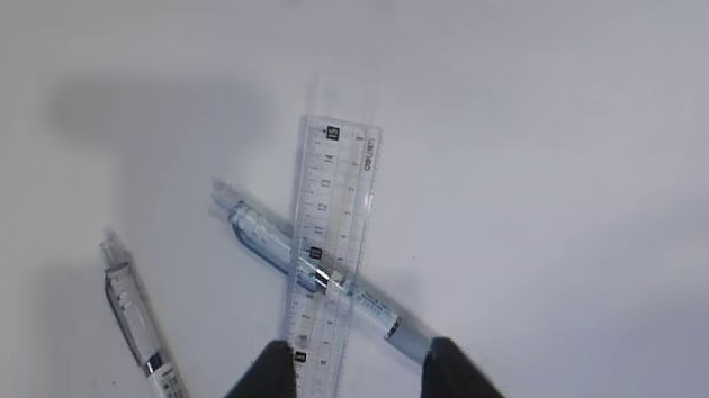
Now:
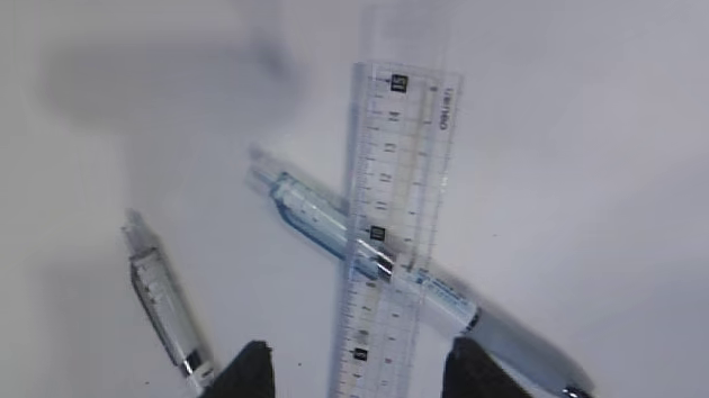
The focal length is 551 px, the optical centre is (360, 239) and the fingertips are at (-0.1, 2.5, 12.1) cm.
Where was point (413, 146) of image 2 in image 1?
[344, 183]
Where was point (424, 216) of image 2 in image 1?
[353, 239]
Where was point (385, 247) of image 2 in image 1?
[321, 265]
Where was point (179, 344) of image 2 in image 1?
[143, 347]
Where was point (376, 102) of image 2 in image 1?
[315, 147]
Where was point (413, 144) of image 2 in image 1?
[344, 181]
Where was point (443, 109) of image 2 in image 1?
[367, 154]
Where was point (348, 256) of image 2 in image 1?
[291, 272]
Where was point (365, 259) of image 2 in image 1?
[305, 274]
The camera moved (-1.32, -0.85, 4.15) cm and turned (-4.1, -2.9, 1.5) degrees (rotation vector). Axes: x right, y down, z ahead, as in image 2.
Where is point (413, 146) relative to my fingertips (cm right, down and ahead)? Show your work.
In image 1: (344, 183)
Lens distortion: small
Corrected for the turn = (344, 183) rotated by (4.1, 2.9, -1.5) degrees = (370, 143)
Shift in x = 370 − 413 = -43 px
Pixels from centre = 370 − 360 = 10 px
Depth = (focal length × move right − pixels from centre × move ahead) / shift = (551 × (-1.32) − 10 × 4.15) / (-43) = (-727.32 − 41.5) / (-43) = -768.82 / (-43) = 17.9 cm
Right of the camera = (x − centre x) × depth / focal length = (413 − 360) × 17.9 / 551 = 1.7 cm
Down from the camera = (y − centre y) × depth / focal length = (146 − 239) × 17.9 / 551 = -3.0 cm
From the fingertips = (right, down, depth) − fingertips = (1.7, -3.0, 17.9) − (-0.1, 2.5, 12.1) = (1.8, -5.5, 5.8) cm
Between the fingers? no
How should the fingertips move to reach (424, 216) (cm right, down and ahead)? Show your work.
In image 1: (353, 239)
Lens distortion: small
Corrected for the turn = (353, 239) rotated by (4.1, 2.9, -1.5) degrees = (380, 199)
Shift in x = 380 − 424 = -44 px
Pixels from centre = 380 − 360 = 20 px
Depth = (focal length × move right − pixels from centre × move ahead) / shift = (551 × (-1.32) − 20 × 4.15) / (-44) = (-727.32 − 83) / (-44) = -810.32 / (-44) = 18.4 cm
Right of the camera = (x − centre x) × depth / focal length = (424 − 360) × 18.4 / 551 = 2.1 cm
Down from the camera = (y − centre y) × depth / focal length = (216 − 239) × 18.4 / 551 = -0.8 cm
From the fingertips = (right, down, depth) − fingertips = (2.1, -0.8, 18.4) − (-0.1, 2.5, 12.1) = (2.2, -3.3, 6.3) cm
Between the fingers? no
